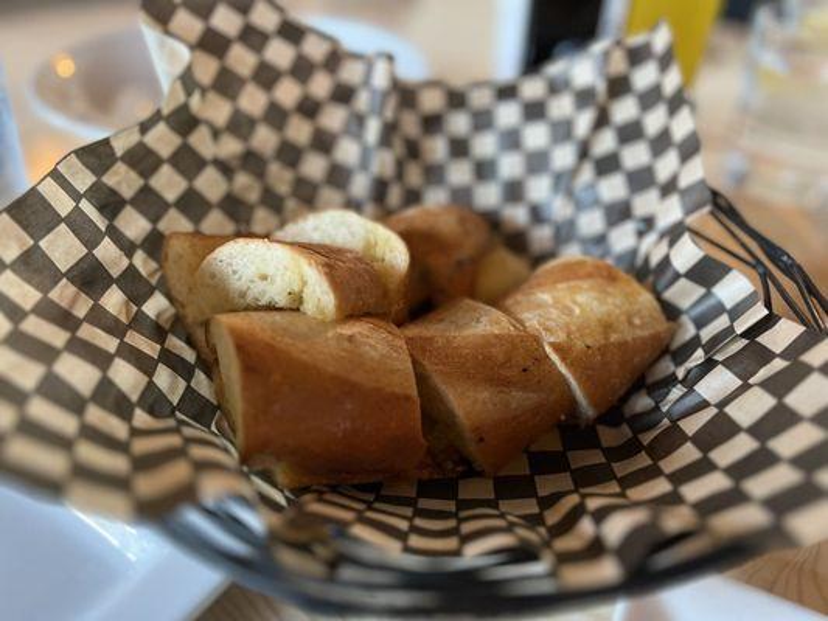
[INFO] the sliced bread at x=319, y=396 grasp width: 5.6 centimetres
